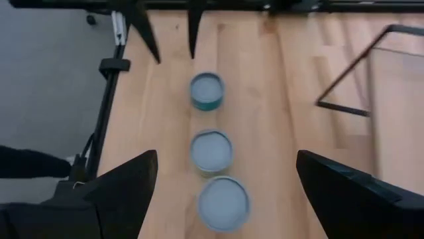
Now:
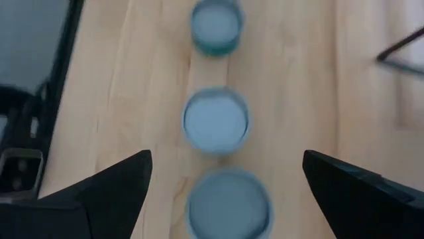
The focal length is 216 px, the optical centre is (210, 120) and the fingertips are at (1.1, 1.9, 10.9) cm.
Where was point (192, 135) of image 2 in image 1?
[197, 161]
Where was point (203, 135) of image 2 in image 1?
[204, 160]
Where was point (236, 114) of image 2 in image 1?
[225, 145]
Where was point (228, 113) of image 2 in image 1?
[219, 145]
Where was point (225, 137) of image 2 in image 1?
[219, 160]
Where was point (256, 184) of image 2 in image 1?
[239, 185]
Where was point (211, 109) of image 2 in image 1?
[208, 143]
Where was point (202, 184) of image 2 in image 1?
[206, 187]
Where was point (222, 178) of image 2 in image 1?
[218, 183]
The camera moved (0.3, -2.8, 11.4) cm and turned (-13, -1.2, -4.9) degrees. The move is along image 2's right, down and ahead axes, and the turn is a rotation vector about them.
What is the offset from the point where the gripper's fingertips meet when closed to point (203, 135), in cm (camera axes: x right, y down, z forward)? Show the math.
In image 1: (204, 160)
Lens distortion: small
With the camera's turn undone = (204, 160) rotated by (13, 1.2, 4.9) degrees = (207, 110)
Disparity in y = 110 - 135 = -25 px
Pixels from centre = 110 - 120 = -10 px
Depth = (focal length · move down - pixels from centre · move ahead) / disparity = (216 · (-2.8) - (-10) · 11.4) / (-25) = (-604.8 - (-114)) / (-25) = -490.8 / (-25) = 19.6 cm
Right of the camera = (x - centre x) · depth / focal length = (203 - 210) · 19.6 / 216 = -0.6 cm
Down from the camera = (y - centre y) · depth / focal length = (135 - 120) · 19.6 / 216 = 1.4 cm
From the fingertips = (right, down, depth) - fingertips = (-0.6, 1.4, 19.6) - (1.1, 1.9, 10.9) = (-1.7, -0.5, 8.7) cm
Between the fingers? no
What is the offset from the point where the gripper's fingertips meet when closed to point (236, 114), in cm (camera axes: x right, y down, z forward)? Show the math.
In image 1: (225, 145)
Lens distortion: small
With the camera's turn undone = (225, 145) rotated by (13, 1.2, 4.9) degrees = (229, 97)
Disparity in y = 97 - 114 = -17 px
Pixels from centre = 97 - 120 = -23 px
Depth = (focal length · move down - pixels from centre · move ahead) / disparity = (216 · (-2.8) - (-23) · 11.4) / (-17) = (-604.8 - (-262.2)) / (-17) = -342.6 / (-17) = 20.2 cm
Right of the camera = (x - centre x) · depth / focal length = (236 - 210) · 20.2 / 216 = 2.4 cm
Down from the camera = (y - centre y) · depth / focal length = (114 - 120) · 20.2 / 216 = -0.6 cm
From the fingertips = (right, down, depth) - fingertips = (2.4, -0.6, 20.2) - (1.1, 1.9, 10.9) = (1.3, -2.5, 9.3) cm
Between the fingers? no
